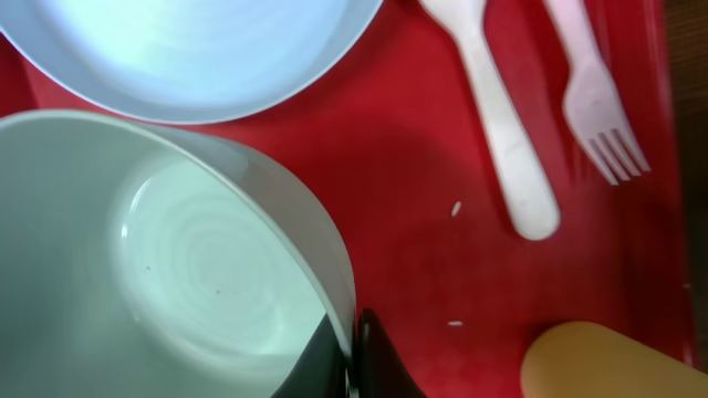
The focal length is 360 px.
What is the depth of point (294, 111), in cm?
17.0
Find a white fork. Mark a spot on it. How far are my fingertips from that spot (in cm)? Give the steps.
Where the fingertips would meet: at (351, 327), depth ≈ 9.5 cm
White fork: at (593, 111), depth ≈ 16.5 cm
Forward = object depth − fingertip depth = 16.5 − 9.5 = 7.0 cm
Right of the fingertips ≈ 11.2 cm
Down from the fingertips ≈ -7.5 cm
Distance = √(forward² + right² + down²) = √(7.0² + 11.2² + (-7.5)²) = 15.2 cm
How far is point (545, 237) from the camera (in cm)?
17.5
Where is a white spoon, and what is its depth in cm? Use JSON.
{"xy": [529, 199], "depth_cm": 17.1}
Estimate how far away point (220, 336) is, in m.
0.135
